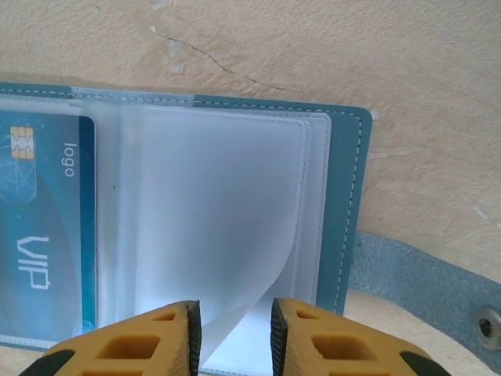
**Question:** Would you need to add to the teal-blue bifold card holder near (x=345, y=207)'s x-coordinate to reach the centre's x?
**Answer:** no

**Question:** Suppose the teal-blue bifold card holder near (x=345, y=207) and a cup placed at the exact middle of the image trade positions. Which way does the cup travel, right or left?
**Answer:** right

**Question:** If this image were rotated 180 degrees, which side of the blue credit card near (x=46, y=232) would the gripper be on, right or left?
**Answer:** left

